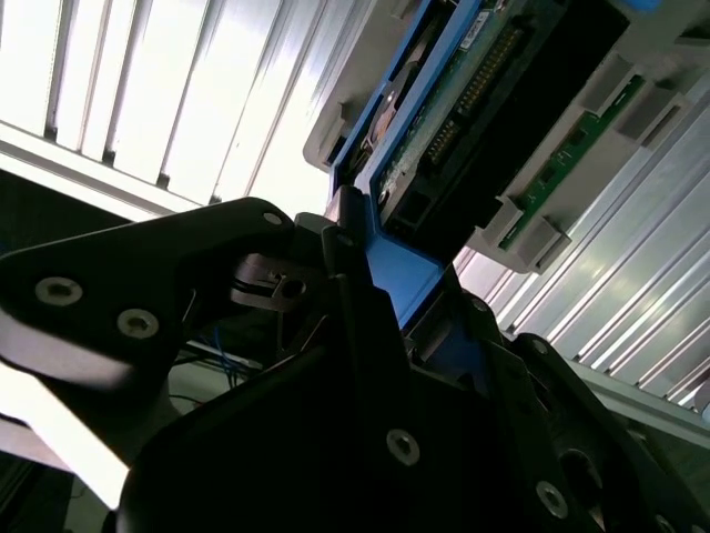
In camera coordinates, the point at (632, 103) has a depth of 28.6 cm.
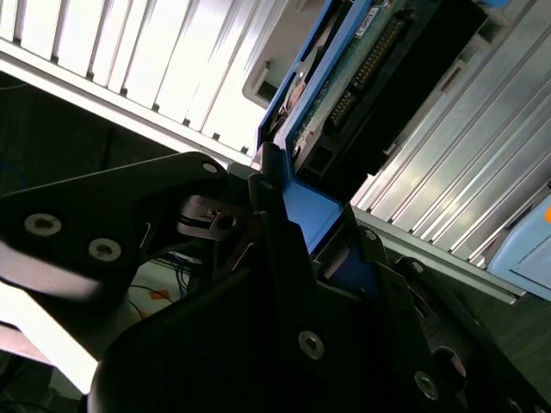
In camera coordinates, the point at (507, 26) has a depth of 33.7 cm.
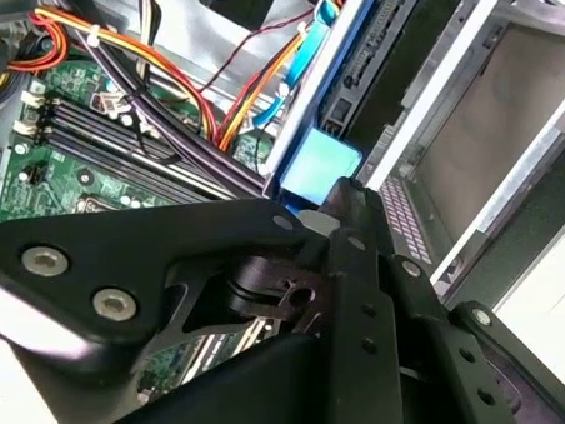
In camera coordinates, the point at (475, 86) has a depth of 30.1 cm.
